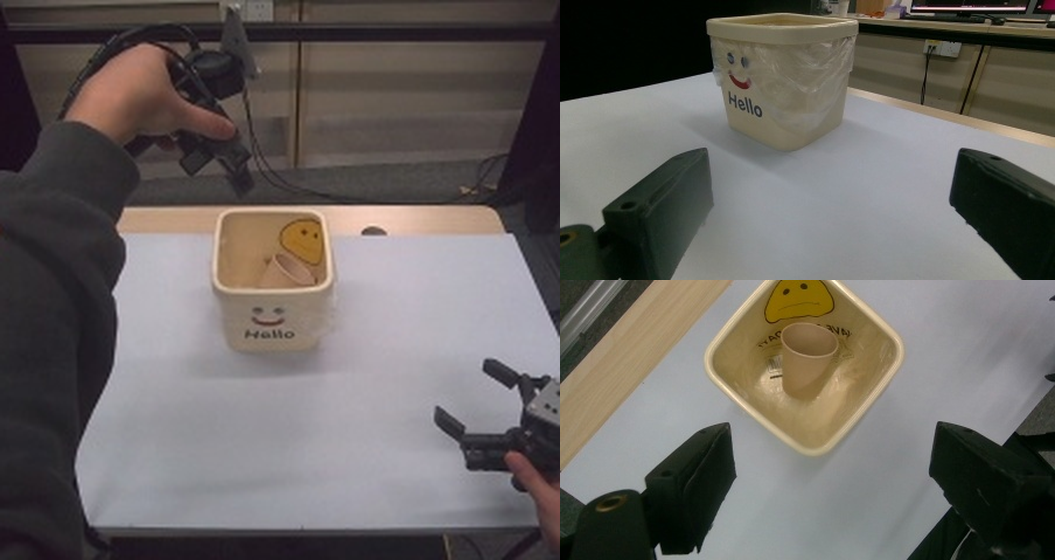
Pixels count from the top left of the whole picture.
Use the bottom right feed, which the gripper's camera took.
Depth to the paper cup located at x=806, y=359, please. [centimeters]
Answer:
29.1 centimeters
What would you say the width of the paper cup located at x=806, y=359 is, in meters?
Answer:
0.063 meters
